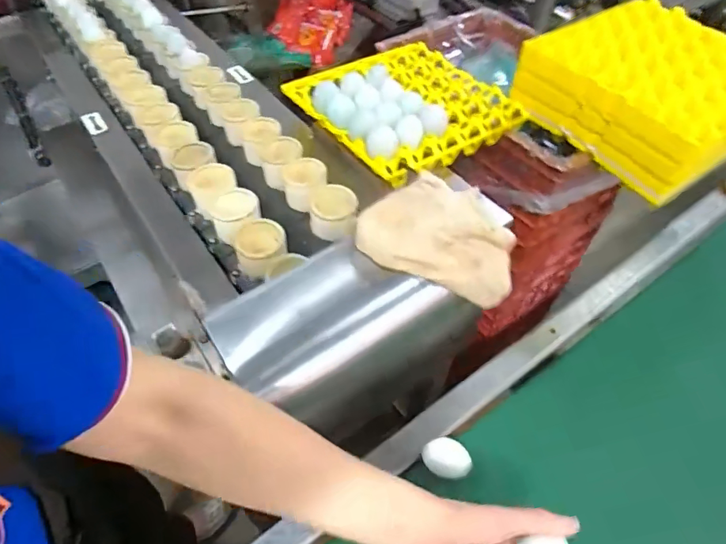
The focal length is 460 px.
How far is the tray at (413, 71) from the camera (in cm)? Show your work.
Edges: (281, 85), (526, 118)
True size: about 39.8 cm
Size in the image = sqrt((526 - 281)^2 + (118 - 85)^2) = 247 px
Depth = focal length * true size / size in the image = 460 * 39.8 / 247 = 74.1 cm
